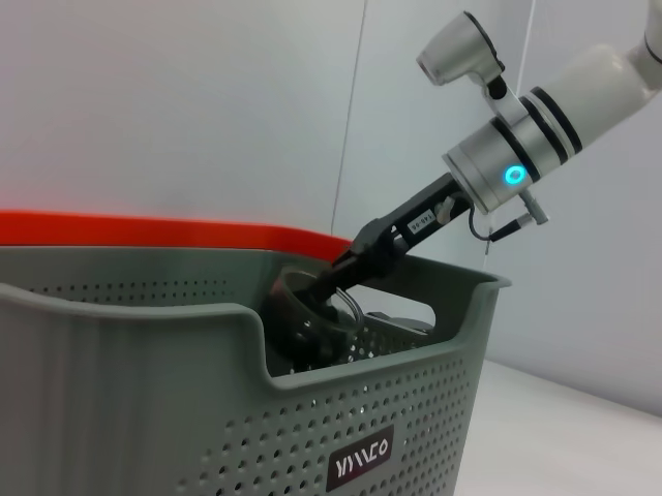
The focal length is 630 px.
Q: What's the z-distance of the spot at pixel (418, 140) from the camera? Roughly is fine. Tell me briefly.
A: Roughly 788 millimeters.
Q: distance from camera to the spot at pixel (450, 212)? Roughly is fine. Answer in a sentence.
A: Its depth is about 480 millimeters.
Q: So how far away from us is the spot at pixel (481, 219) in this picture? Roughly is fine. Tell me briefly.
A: Maybe 964 millimeters.
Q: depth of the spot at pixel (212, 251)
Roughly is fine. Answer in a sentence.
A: The depth is 562 millimeters.
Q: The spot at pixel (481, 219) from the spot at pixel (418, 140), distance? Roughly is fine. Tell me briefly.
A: Close to 233 millimeters.
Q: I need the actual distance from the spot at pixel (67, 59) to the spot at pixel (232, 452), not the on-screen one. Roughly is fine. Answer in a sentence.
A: The distance is about 313 millimeters.
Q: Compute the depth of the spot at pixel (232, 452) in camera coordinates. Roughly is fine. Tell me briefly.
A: 271 millimeters.
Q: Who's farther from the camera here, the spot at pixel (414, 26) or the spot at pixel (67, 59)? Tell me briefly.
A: The spot at pixel (414, 26).
